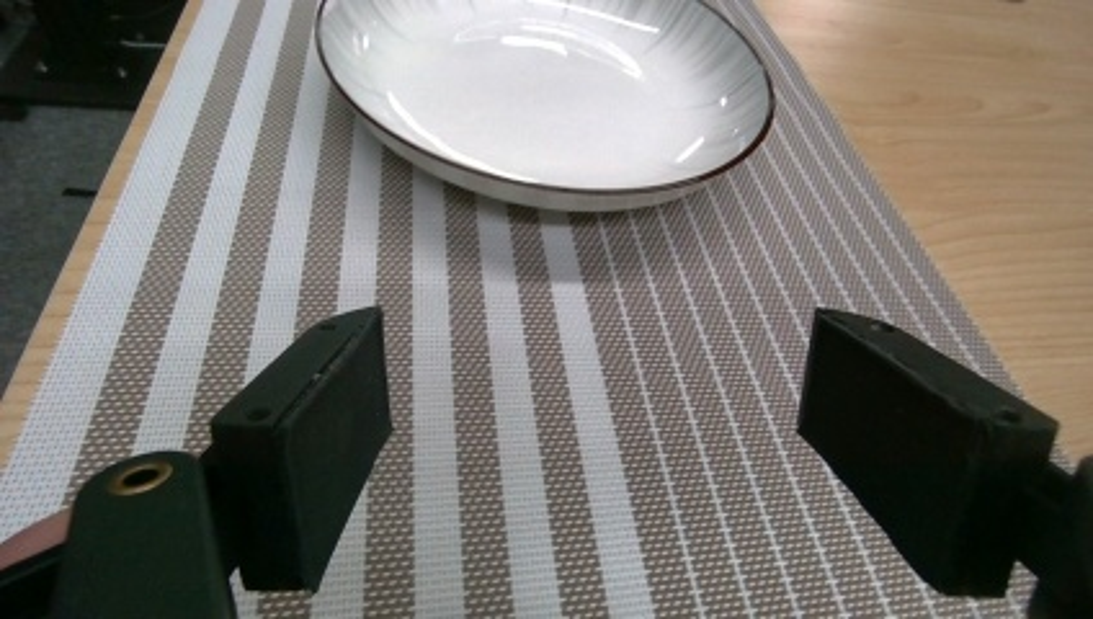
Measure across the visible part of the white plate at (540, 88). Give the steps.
True span ≈ 15.8 cm
Edges: (354, 105), (772, 105)
Span in pixels = 772 - 354 = 418 px
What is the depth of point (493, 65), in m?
0.249
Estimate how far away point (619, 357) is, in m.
0.176
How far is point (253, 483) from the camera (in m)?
0.063
